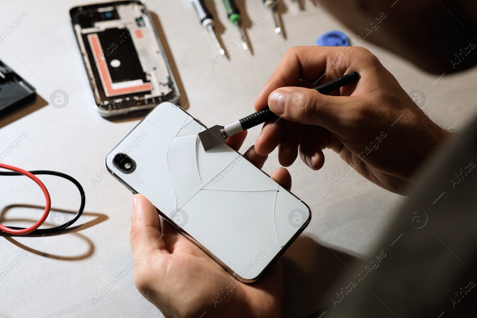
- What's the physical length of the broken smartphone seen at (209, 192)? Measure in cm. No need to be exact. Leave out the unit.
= 14
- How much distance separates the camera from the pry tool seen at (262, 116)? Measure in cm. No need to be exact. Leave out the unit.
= 28
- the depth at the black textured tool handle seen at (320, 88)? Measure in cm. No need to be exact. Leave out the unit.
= 28
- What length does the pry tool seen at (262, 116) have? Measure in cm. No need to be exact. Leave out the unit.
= 13
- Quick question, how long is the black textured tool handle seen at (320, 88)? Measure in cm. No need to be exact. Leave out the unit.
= 10
